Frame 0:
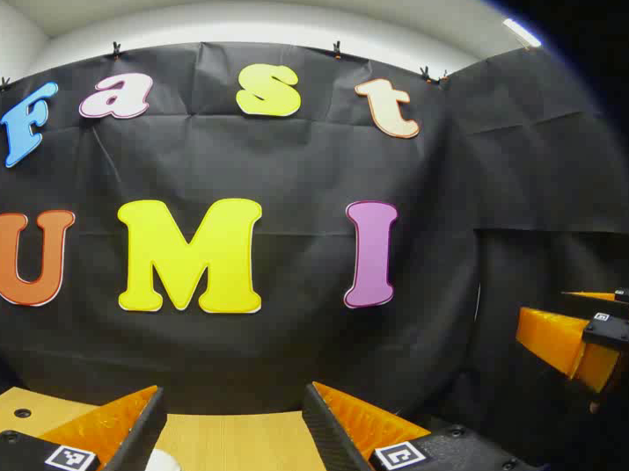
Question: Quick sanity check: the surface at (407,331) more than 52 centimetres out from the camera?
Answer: yes

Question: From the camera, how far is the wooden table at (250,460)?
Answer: The camera is 36 centimetres from the wooden table at (250,460).

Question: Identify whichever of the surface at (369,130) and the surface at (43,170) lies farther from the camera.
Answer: I'd go with the surface at (369,130).

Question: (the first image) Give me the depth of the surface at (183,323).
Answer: Approximately 53 centimetres.

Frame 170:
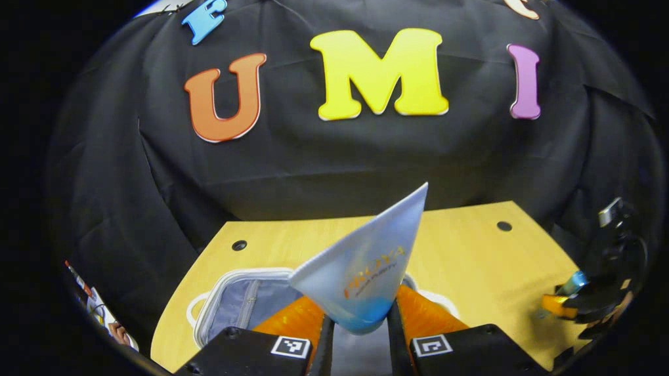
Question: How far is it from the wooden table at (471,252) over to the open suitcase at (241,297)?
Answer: Around 53 centimetres, point to point.

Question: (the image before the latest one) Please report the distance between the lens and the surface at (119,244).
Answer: Approximately 51 centimetres.

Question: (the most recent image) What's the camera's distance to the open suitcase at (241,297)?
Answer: 33 centimetres.

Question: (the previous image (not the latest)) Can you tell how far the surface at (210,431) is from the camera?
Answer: Close to 44 centimetres.

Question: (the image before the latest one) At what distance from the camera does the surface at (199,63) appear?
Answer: Roughly 65 centimetres from the viewpoint.

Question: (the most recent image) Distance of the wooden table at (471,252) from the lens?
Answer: It's about 40 centimetres away.

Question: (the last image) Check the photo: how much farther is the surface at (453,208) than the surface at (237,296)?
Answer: Estimated 24 centimetres.

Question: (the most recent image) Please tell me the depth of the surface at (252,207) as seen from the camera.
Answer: That's 64 centimetres.

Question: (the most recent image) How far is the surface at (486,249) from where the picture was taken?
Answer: About 40 centimetres from the camera.

